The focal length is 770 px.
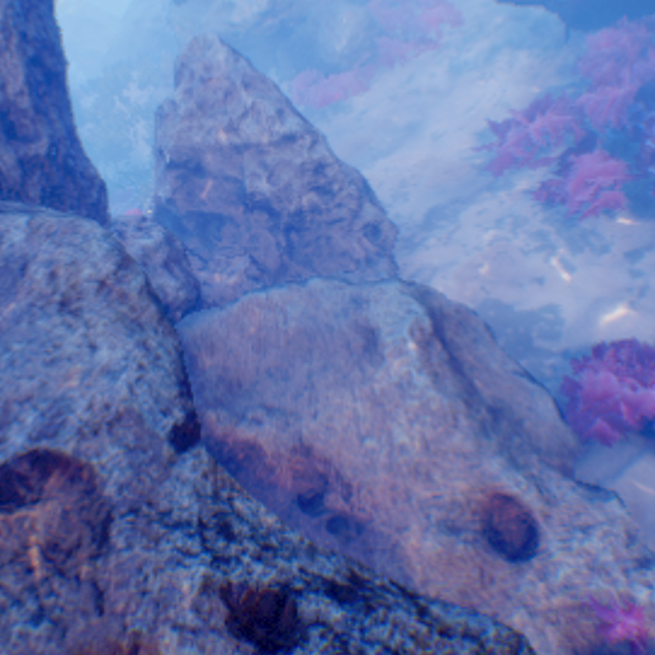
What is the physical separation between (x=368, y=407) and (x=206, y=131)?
4814 mm

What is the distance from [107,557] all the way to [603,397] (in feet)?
18.4

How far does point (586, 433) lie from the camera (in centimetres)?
796

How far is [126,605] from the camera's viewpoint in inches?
139

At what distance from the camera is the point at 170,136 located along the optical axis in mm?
10051

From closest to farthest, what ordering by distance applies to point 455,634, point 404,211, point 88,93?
1. point 455,634
2. point 404,211
3. point 88,93

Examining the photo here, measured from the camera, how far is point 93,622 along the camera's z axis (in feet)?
11.6

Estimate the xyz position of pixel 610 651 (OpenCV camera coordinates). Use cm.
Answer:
(192, 218, 609)

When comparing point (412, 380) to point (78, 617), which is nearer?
point (78, 617)

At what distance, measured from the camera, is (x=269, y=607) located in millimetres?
3509

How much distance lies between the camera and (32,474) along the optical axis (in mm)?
4216

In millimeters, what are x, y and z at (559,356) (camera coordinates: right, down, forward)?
(2605, 244, 9397)

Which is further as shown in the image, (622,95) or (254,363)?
(622,95)

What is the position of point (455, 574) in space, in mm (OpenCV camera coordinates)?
(894, 1743, 6183)

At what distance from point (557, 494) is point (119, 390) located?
12.6 ft

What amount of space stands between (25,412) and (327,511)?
10.0ft

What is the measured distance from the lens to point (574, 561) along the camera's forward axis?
636cm

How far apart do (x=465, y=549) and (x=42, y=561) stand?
11.4ft

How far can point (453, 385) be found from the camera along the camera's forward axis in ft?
23.6

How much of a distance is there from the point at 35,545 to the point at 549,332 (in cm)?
716

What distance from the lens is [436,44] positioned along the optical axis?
16.8 meters

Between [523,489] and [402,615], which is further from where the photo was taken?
[523,489]

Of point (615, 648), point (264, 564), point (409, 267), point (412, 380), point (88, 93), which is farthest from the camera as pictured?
point (88, 93)
